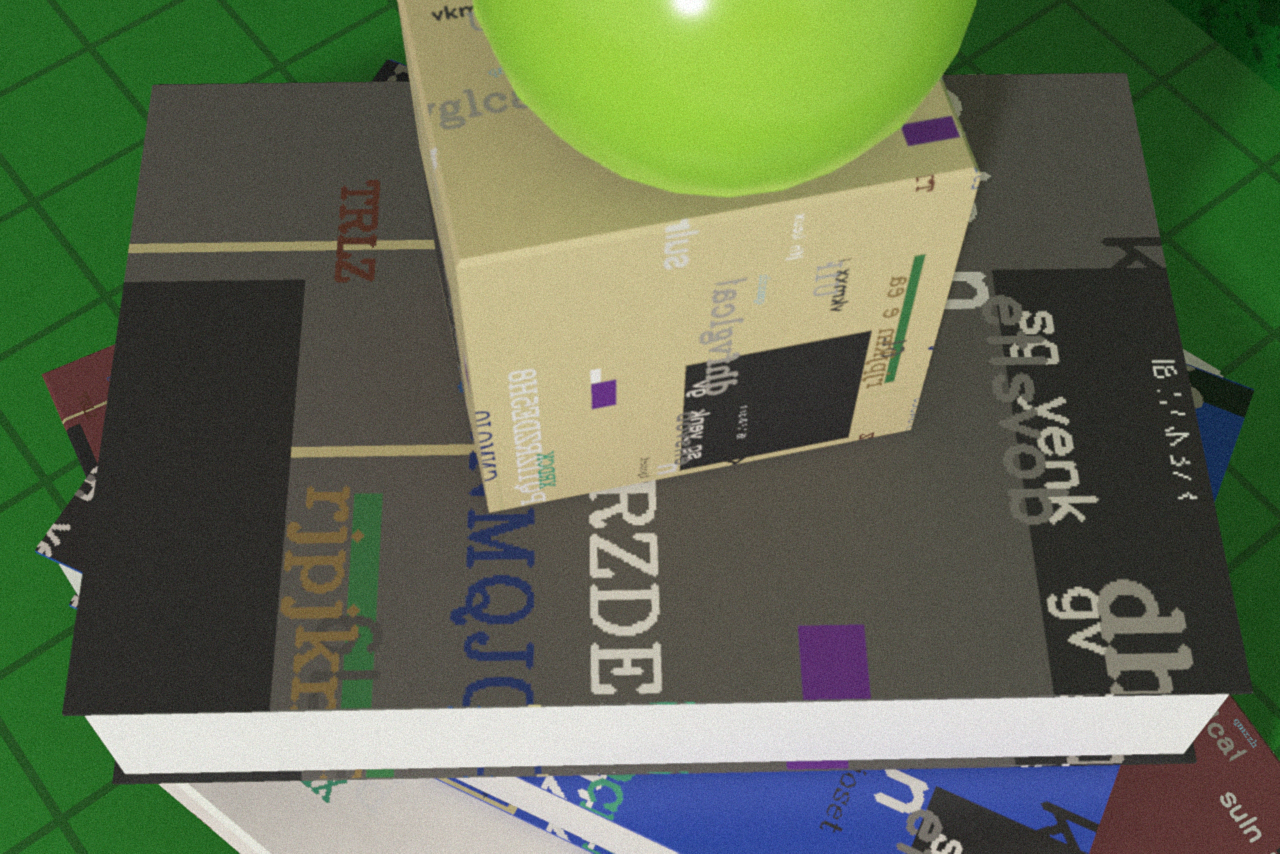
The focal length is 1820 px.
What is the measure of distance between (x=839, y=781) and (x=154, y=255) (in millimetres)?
148

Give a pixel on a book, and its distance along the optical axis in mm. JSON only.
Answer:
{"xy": [652, 608], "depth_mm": 283}

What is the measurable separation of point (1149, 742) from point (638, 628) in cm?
8.9

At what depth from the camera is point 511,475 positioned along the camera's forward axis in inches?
11.06

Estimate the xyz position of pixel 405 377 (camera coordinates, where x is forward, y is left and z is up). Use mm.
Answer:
(303, 39, 8)

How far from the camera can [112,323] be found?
0.502 meters

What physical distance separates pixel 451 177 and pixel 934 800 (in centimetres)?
13.5

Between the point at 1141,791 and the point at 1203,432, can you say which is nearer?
the point at 1203,432

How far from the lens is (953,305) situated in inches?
12.26

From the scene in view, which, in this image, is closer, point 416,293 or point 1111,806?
point 416,293

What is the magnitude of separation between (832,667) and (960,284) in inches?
2.98

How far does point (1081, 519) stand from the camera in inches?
11.46

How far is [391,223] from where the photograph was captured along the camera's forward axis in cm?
31.9

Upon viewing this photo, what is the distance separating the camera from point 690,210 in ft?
0.772

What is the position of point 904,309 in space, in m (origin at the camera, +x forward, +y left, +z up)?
(0.265, -0.039, 0.017)

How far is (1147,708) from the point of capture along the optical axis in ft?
0.938

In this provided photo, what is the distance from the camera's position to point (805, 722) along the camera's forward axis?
0.944 feet

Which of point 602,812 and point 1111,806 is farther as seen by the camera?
point 1111,806
